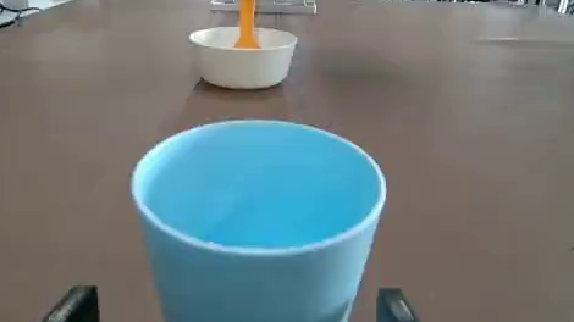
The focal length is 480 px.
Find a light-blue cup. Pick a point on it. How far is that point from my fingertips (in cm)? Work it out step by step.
Where the fingertips would meet: pixel (240, 294), depth ≈ 15.6 cm
Light-blue cup: pixel (258, 257), depth ≈ 11.4 cm
Ahead = object depth - fingertip depth = 11.4 - 15.6 = -4.2 cm
Right of the fingertips ≈ 0.6 cm
Down from the fingertips ≈ -2.2 cm
Total distance = √(ahead² + right² + down²) = √((-4.2)² + 0.6² + (-2.2)²) = 4.8 cm
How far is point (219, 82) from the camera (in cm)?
49.6
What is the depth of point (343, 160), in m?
0.163
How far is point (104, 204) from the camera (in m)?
0.283
